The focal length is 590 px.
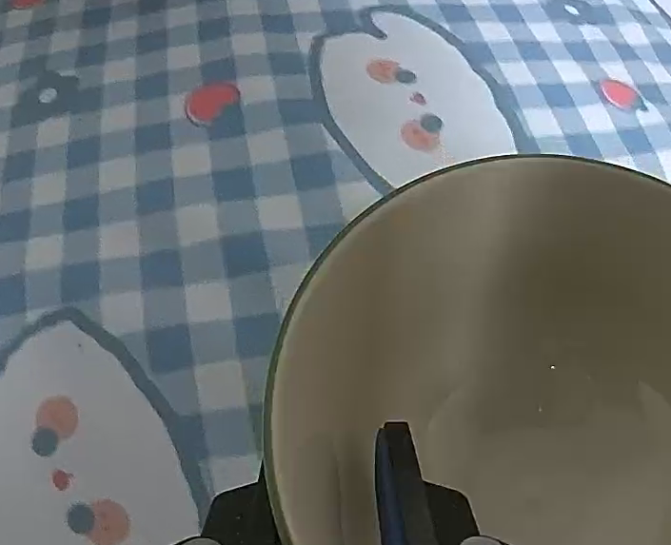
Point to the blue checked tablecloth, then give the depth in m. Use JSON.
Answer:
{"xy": [136, 119], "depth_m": 0.222}

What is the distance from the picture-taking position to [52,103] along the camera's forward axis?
0.739 feet

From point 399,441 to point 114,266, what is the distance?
0.127m

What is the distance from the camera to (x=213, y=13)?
252 millimetres

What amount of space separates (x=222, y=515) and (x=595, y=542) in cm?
9.8

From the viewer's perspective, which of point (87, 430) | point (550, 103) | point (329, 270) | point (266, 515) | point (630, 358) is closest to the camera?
point (266, 515)

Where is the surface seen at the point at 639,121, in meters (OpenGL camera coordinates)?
(0.141, 0.071, -0.239)

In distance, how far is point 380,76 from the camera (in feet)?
0.783

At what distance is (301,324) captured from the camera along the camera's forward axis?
0.344ft

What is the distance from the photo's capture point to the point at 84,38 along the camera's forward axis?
0.244 meters

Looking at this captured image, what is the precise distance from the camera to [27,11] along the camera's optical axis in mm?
253

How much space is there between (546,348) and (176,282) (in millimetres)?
119

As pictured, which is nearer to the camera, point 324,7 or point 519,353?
point 519,353

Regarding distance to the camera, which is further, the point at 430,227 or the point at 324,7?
the point at 324,7

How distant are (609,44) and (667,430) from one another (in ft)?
0.701

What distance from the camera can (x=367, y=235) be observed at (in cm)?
11.9

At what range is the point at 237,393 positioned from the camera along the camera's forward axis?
0.176 m

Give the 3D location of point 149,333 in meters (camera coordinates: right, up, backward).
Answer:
(-0.060, -0.020, -0.183)
